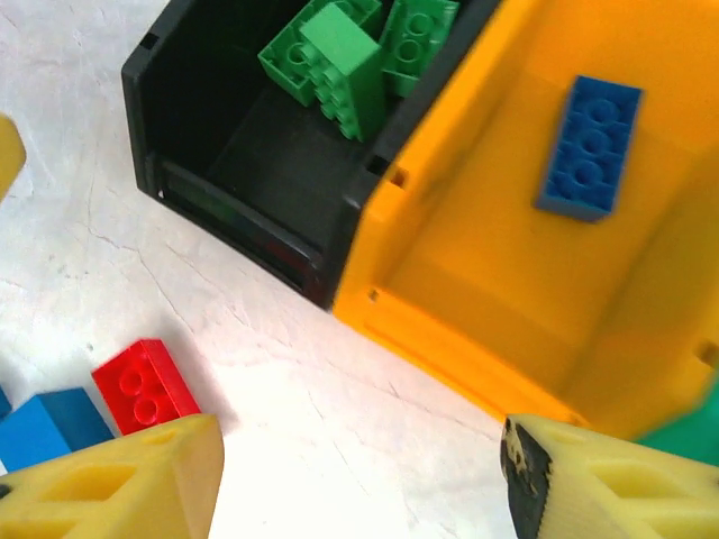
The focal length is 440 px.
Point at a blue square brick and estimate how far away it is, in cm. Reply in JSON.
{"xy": [580, 190], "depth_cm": 20.2}
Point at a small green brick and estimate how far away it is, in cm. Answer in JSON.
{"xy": [283, 64], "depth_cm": 23.9}
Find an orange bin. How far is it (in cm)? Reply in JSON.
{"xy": [557, 317], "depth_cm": 21.5}
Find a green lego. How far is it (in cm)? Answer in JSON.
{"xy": [343, 56], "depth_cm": 18.3}
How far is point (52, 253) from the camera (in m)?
0.26
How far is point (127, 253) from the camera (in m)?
0.25
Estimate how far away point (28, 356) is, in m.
0.25
